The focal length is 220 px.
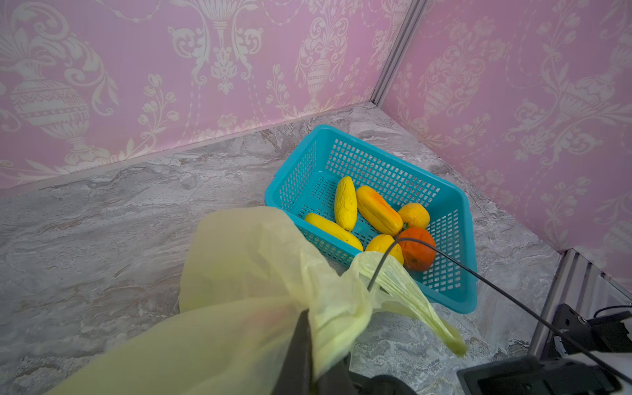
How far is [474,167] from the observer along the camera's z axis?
71.3cm

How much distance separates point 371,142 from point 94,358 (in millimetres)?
705

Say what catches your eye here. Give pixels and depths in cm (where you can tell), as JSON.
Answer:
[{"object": "black cable", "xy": [479, 276]}, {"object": "teal basket", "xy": [297, 174], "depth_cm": 44.0}]

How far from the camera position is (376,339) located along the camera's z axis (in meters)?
0.36

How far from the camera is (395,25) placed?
0.70 metres

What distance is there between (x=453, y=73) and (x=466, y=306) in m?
0.65

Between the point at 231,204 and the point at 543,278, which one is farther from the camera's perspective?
the point at 543,278

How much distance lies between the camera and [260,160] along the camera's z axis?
21.43 inches

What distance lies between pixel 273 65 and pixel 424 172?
42.3cm

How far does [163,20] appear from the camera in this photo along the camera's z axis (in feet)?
1.21

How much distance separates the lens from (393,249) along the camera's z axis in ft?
1.27

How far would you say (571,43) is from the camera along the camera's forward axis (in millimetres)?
487

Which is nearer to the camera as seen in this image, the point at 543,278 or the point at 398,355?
the point at 398,355

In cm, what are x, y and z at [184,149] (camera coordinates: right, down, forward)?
(-29.7, -9.5, 51.1)

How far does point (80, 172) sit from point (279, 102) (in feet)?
1.49

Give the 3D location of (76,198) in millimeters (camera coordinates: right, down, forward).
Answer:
(-418, 8, 391)

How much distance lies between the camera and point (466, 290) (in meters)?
0.33

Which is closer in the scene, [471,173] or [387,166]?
[387,166]
